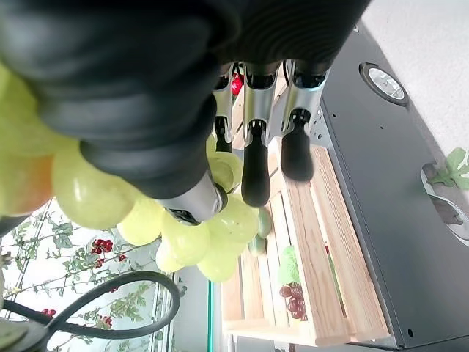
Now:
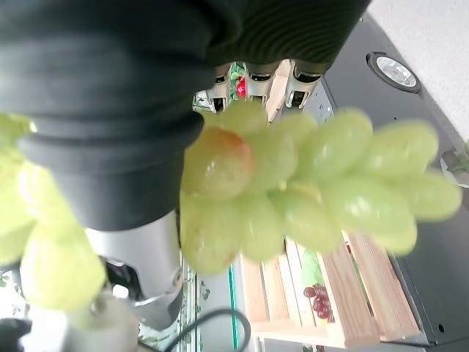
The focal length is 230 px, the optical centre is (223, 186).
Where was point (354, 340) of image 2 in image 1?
[325, 339]
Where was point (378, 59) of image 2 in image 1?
[370, 69]
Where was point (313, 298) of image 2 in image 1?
[288, 298]
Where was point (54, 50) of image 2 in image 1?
out of view
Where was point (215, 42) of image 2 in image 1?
on the gripper
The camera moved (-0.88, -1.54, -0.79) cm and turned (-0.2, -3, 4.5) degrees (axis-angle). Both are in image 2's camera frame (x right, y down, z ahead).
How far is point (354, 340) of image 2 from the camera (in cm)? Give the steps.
In image 1: (325, 339)
Lens distortion: small
With the camera's turn undone = (325, 339) rotated by (0.2, 3, -4.5) degrees = (352, 333)
Shift in y = 333 − 340 = -7 px, too small to triangulate
Depth ≈ 31.3 cm
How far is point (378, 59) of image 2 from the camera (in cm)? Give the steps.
In image 1: (370, 69)
Lens distortion: small
With the camera's turn undone = (370, 69) rotated by (0.2, 3, -4.5) degrees = (378, 52)
Shift in y = 52 − 59 = -7 px, too small to triangulate
Depth ≈ 80.2 cm
